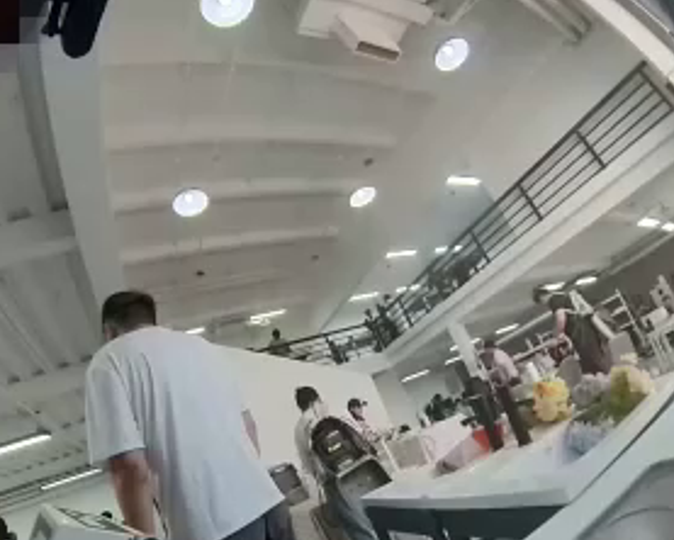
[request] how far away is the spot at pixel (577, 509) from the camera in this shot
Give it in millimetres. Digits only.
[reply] 409
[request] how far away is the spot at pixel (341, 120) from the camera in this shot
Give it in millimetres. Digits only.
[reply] 5529
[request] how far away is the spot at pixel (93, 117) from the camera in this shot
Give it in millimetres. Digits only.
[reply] 1245
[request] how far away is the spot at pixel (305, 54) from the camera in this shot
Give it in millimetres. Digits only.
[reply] 4489
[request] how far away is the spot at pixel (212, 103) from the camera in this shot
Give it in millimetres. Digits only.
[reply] 4505
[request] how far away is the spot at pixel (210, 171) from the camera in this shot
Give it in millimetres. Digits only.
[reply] 5211
